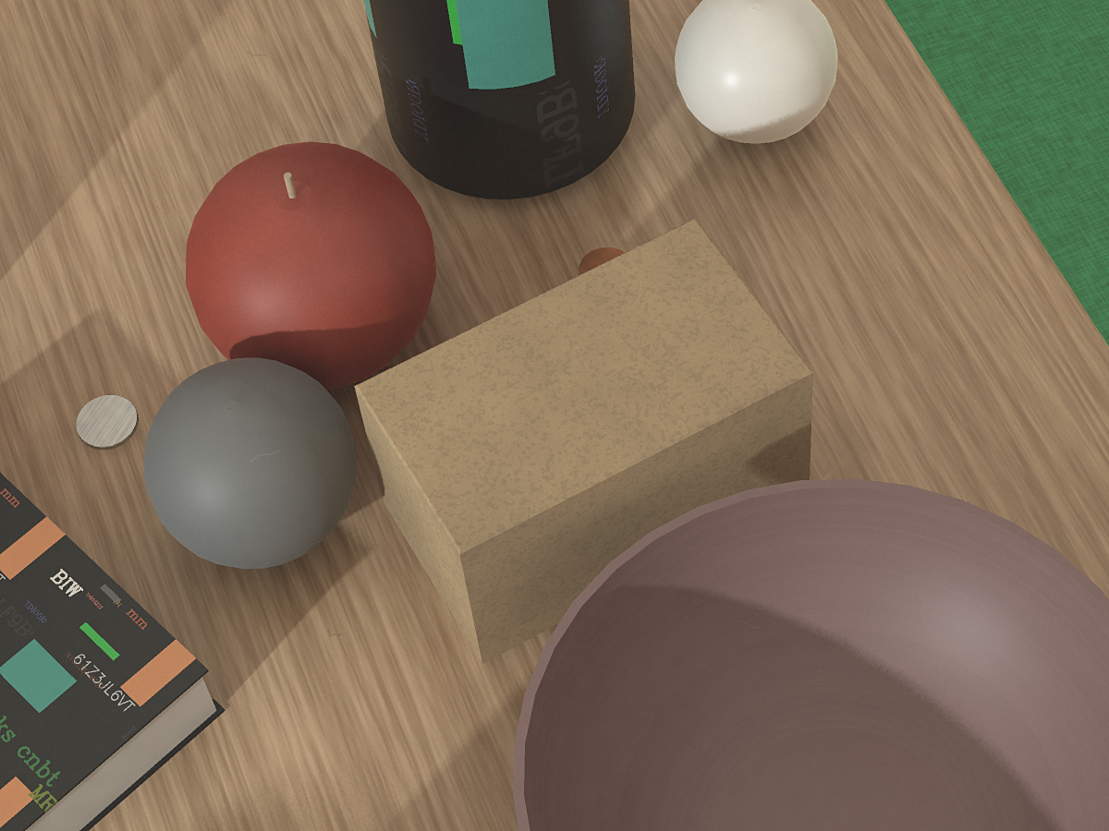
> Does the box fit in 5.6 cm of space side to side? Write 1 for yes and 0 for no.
0
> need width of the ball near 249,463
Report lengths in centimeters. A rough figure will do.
7 cm.
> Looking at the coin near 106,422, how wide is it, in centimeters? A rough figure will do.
2 cm.
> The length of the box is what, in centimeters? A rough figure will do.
14 cm.
